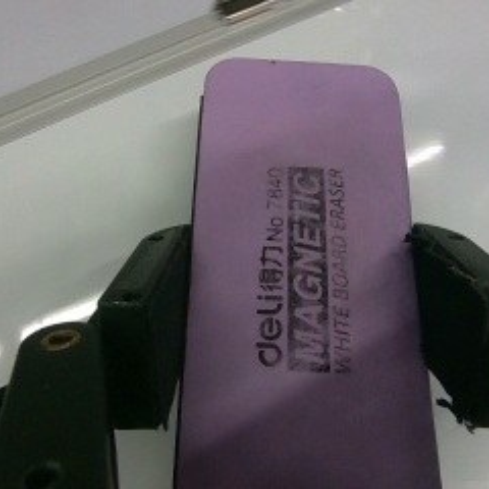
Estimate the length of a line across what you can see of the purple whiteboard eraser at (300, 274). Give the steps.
True size ≈ 4.4 cm
Opposite edges: (192, 274), (412, 274)
Size in pixels = 412 - 192 = 220 px
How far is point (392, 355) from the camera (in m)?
0.084
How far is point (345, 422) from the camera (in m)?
0.078
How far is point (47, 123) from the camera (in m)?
0.148
